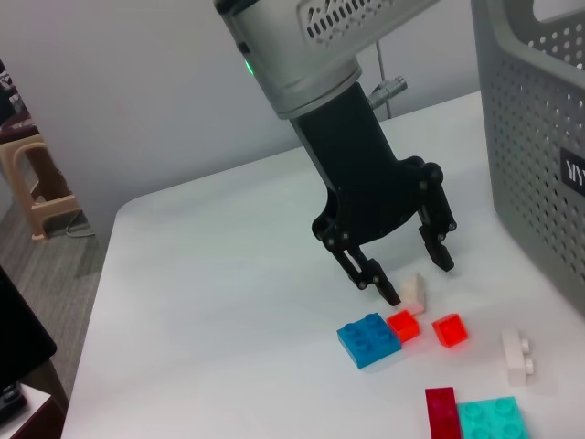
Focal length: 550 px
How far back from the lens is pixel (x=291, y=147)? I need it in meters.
0.687 m
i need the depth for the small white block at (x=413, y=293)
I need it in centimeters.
38.7 cm
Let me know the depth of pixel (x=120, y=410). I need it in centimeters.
38.5 cm
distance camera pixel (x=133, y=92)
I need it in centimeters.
62.7 cm
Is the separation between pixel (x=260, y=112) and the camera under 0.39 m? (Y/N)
N
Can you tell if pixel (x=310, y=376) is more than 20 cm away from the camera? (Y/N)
Y
